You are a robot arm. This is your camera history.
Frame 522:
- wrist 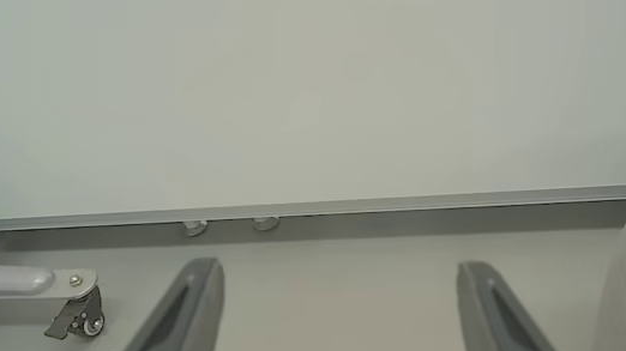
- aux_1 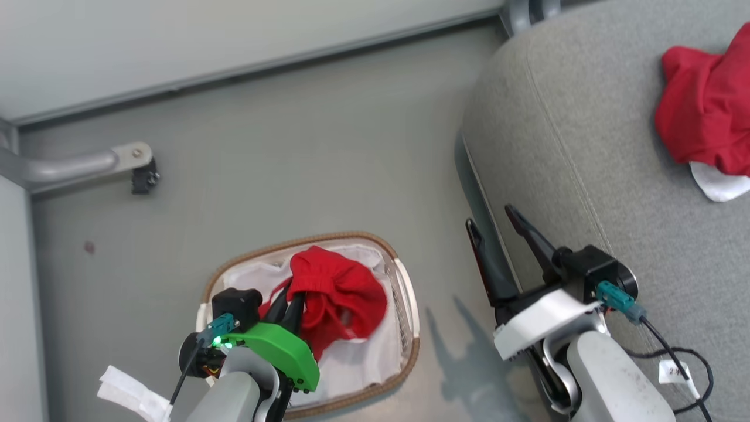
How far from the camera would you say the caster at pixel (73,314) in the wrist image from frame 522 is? 67.2 cm
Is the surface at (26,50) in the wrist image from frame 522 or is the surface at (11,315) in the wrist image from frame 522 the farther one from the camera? the surface at (11,315) in the wrist image from frame 522
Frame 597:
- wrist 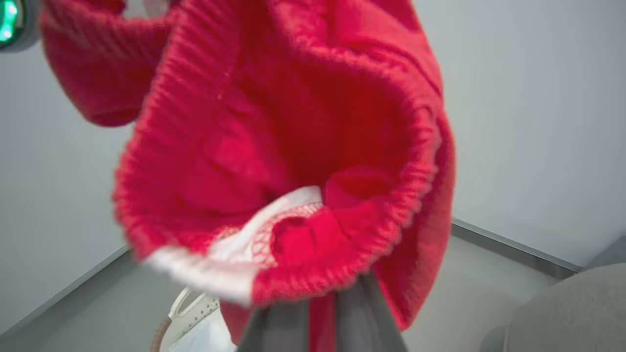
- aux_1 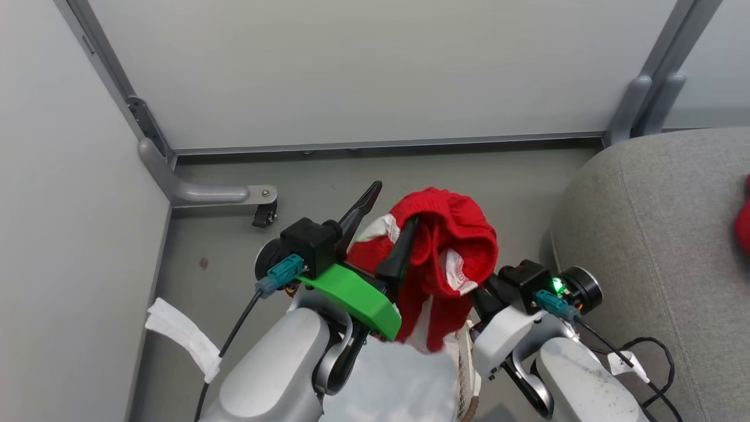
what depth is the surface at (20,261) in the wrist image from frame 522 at 85.1 cm
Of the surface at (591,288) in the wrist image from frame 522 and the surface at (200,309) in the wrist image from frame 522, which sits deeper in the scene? the surface at (591,288) in the wrist image from frame 522
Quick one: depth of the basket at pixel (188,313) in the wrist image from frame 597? 38.4 cm
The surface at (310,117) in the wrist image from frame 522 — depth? 64.6 cm
